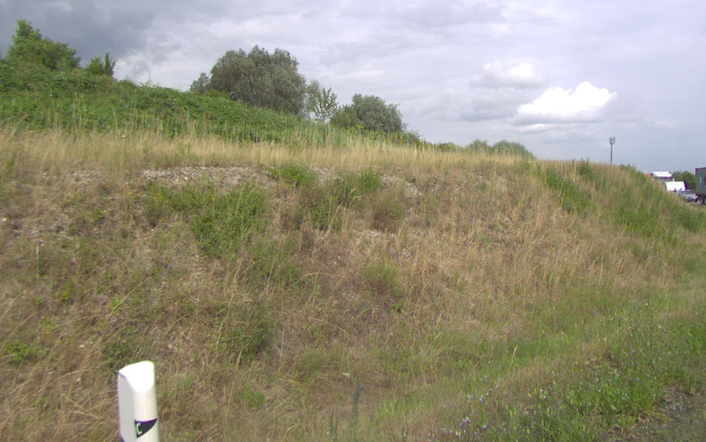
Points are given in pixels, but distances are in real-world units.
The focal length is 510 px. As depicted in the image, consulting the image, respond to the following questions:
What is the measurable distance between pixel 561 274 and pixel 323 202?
4.09 m

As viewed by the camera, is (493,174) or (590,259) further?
(493,174)

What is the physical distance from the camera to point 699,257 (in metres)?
12.3

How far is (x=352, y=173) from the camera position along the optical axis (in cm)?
921

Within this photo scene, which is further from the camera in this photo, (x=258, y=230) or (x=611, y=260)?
(x=611, y=260)

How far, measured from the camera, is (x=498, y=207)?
36.5 feet

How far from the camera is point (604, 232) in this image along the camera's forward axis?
42.8 feet

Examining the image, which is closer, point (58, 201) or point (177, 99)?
point (58, 201)

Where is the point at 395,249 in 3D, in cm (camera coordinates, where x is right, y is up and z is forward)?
(66, -42, 783)

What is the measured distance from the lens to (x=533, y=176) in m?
14.8

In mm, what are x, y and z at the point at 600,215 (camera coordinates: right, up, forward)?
(7084, 137, 14310)

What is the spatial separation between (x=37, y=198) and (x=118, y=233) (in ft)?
3.27

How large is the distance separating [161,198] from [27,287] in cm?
189

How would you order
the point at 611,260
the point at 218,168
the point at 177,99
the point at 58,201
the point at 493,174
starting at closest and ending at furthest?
the point at 58,201
the point at 218,168
the point at 611,260
the point at 493,174
the point at 177,99

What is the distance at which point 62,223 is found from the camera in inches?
223

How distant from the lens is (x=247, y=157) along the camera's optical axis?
9.05 m

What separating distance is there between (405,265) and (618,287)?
4882 mm

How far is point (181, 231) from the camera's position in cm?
622

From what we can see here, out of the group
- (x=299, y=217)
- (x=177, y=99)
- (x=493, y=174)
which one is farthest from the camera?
(x=177, y=99)

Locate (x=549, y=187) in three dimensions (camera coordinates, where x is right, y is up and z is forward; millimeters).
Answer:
(5757, 941, 14615)

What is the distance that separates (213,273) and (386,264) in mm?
2371

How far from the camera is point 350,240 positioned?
7.48 m

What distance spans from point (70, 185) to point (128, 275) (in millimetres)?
1564
